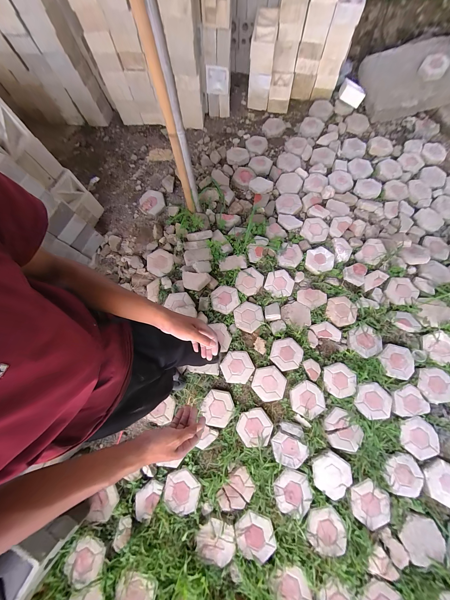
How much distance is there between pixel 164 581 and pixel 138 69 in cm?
316.3

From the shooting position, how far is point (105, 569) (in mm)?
1052

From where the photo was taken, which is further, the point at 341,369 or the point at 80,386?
the point at 341,369

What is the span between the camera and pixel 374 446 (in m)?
1.173

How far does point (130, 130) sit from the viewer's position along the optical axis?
192.8 cm

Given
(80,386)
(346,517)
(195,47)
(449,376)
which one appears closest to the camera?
(80,386)

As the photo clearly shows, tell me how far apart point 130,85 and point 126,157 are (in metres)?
0.504

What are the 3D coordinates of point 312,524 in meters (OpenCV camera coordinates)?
(0.449, 1.159, 1.050)

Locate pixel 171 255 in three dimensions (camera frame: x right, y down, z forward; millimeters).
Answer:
(-412, -348, 1576)

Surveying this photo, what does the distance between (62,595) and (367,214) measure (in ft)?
9.994

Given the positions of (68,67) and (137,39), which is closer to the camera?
(137,39)

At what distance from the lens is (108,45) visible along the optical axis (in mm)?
1446

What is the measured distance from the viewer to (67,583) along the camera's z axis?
1.036m

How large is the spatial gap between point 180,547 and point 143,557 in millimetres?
193

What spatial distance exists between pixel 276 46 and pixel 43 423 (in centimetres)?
278.1

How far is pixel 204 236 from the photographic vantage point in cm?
154.8

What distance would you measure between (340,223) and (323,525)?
1.896 metres

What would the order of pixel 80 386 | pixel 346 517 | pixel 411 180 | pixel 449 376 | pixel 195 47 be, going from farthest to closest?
1. pixel 411 180
2. pixel 195 47
3. pixel 449 376
4. pixel 346 517
5. pixel 80 386

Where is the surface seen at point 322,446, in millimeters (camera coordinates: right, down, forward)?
(562, 843, 1169)

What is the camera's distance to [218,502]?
110.8cm

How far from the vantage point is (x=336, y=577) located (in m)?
0.962

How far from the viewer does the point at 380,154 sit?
192.6 cm

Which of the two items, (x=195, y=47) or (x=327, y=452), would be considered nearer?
(x=327, y=452)
